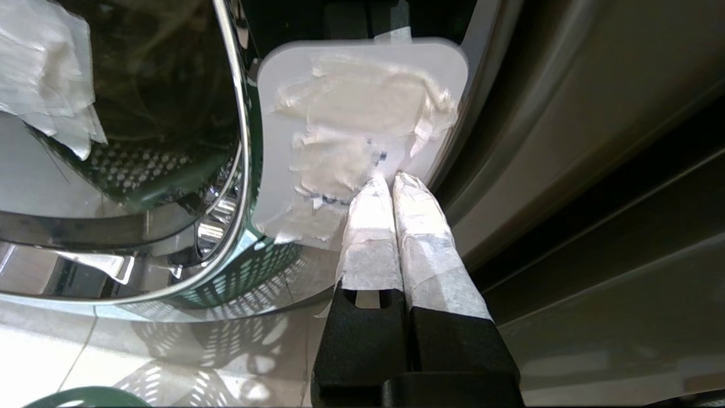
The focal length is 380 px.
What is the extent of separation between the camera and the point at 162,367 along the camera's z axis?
0.582m

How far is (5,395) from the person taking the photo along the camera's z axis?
0.517 metres

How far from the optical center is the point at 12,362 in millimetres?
537

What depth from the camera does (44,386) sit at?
53.4 cm

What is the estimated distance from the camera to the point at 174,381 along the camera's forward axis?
1.877ft

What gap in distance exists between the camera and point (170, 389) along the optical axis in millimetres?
563

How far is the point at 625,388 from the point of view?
0.747 feet

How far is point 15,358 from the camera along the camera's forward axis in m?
0.539
